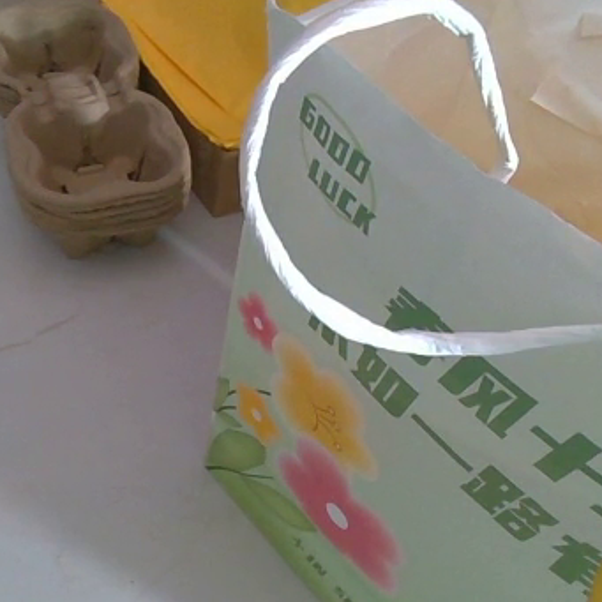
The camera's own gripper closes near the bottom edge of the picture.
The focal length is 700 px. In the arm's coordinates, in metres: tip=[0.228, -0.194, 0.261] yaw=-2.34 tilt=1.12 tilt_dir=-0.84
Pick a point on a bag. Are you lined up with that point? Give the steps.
Bag: pixel (470, 410)
Where the gripper would land if it went straight down: below the image
Offset right in the image ≈ 0.065 m
Offset up in the image ≈ 0.063 m
Image right, in the arm's axes = (cos(yaw), sin(yaw)) = (cos(-2.34), sin(-2.34)) = (-0.696, -0.718)
Image up, in the arm's axes = (-sin(yaw), cos(yaw)) = (0.718, -0.696)
Move = offset right × image right + offset up × image up = 0.065 × (-0.696, -0.718) + 0.063 × (0.718, -0.696) = (0.000, -0.091) m
Goal = tip + move = (0.228, -0.194) + (0.000, -0.091) = (0.228, -0.285) m
Length of the move = √(0.000² + (-0.091)²) = 0.091 m
Lined up (within 0.02 m)? 0.091 ≥ 0.02, so no
